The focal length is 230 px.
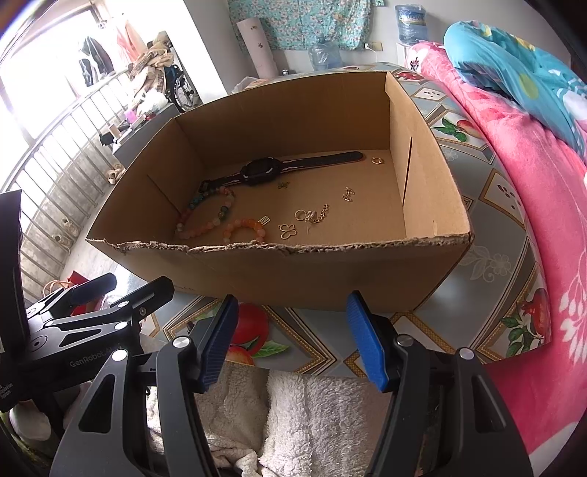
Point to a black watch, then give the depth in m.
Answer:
(263, 171), 0.282 m

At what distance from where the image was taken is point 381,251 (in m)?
0.085

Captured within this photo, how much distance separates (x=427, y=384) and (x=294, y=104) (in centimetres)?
28.6

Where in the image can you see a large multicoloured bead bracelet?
(207,225)

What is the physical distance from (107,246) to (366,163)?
11.70 inches

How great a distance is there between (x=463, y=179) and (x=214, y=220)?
12.10 inches

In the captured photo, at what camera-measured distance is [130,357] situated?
0.060 metres

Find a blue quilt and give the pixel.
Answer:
[513,54]

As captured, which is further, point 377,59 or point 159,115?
point 377,59

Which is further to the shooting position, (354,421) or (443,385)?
(354,421)

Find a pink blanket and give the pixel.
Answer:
(559, 226)

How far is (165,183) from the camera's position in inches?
10.57

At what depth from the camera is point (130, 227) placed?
0.716ft

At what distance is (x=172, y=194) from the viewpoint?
11.14 inches

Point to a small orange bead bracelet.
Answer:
(244, 224)

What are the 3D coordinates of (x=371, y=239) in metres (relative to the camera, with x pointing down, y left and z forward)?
(-0.003, -0.078, 0.208)

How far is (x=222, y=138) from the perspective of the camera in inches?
11.64

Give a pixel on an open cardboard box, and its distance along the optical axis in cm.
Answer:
(312, 274), 11.5 cm

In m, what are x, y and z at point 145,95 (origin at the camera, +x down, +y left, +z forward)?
(-1.249, 1.237, 1.309)

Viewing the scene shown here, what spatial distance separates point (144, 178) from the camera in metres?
0.234

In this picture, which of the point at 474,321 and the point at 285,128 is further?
the point at 285,128

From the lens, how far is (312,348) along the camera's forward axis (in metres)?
0.171

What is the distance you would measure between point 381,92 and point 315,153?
0.420 feet
